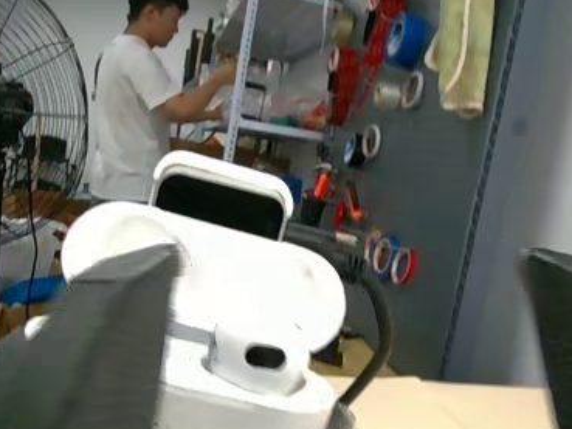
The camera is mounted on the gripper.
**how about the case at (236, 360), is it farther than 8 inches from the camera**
No

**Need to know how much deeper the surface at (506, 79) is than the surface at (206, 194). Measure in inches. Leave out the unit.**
36.5

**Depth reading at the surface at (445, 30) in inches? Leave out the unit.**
45.5

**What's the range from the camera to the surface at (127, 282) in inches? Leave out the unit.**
3.2

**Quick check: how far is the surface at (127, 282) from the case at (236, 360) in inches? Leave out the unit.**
3.1

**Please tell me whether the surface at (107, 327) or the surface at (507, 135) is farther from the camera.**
surface at (507, 135)

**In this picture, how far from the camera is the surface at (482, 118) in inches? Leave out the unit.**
45.6

